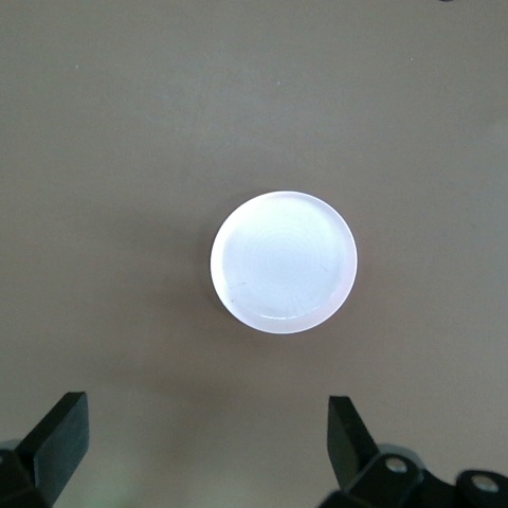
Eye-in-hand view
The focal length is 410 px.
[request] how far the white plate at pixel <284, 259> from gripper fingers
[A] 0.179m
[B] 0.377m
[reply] B
